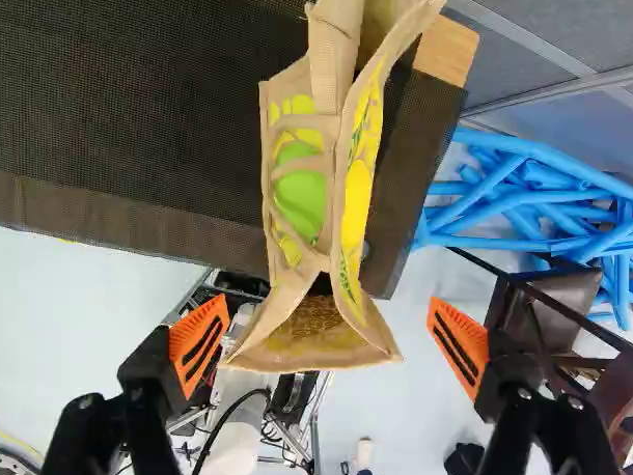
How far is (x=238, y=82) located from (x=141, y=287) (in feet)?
3.917

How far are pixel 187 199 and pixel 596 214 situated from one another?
1.835 metres

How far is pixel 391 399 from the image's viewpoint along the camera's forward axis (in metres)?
1.611

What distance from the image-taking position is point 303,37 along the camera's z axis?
0.469m

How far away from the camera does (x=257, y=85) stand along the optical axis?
486 mm

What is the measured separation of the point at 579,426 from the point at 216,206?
568mm

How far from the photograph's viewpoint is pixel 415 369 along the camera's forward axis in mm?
1559

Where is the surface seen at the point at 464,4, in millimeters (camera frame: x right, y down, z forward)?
(280, -441, 458)

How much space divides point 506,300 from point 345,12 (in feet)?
3.746

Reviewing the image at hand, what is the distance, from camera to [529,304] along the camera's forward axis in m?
0.848

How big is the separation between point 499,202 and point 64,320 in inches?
87.07

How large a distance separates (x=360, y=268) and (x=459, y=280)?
1100 mm

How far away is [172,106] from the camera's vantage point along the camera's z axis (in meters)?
0.486

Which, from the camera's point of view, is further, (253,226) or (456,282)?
(456,282)

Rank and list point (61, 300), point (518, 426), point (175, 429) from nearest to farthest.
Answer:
point (518, 426) → point (175, 429) → point (61, 300)

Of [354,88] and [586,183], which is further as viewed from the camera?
[586,183]

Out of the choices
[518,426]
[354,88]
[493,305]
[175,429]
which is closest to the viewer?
[518,426]

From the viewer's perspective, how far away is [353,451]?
1.710m

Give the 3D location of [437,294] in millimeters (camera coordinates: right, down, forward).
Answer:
(719, 335, 1415)

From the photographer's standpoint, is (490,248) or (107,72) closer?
(107,72)

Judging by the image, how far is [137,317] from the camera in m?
1.302

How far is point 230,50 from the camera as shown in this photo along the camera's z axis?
470mm

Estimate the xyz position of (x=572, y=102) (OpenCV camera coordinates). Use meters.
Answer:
(0.726, -0.386, 0.659)
